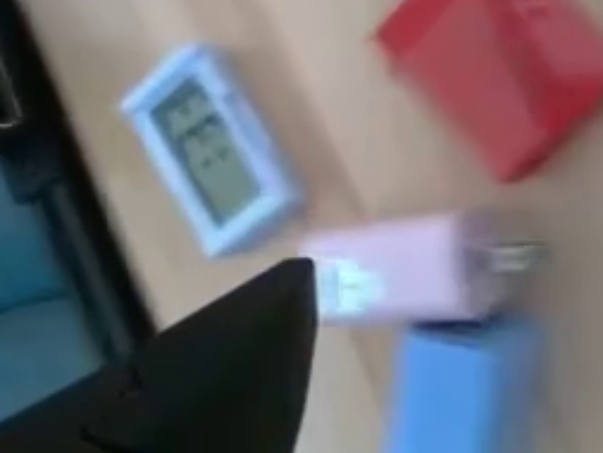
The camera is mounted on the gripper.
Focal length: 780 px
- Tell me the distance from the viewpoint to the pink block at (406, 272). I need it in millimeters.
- 194 mm.
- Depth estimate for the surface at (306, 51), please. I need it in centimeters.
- 25.1 cm.
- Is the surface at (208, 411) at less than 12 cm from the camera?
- Yes.
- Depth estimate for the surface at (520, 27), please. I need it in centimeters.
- 18.7 cm.
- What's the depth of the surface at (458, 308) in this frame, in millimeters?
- 189 mm.
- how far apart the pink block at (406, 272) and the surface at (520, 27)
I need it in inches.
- 2.7 in.
